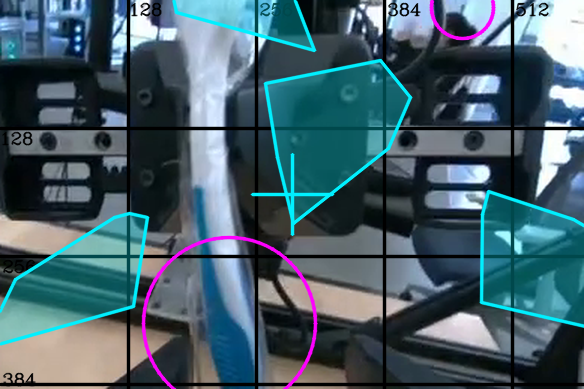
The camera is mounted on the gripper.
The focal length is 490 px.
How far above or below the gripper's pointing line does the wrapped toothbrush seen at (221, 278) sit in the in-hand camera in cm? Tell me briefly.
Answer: The wrapped toothbrush seen at (221, 278) is 2.1 cm up.
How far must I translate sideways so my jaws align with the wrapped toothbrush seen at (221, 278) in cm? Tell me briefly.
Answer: Roughly 1.0 cm left.
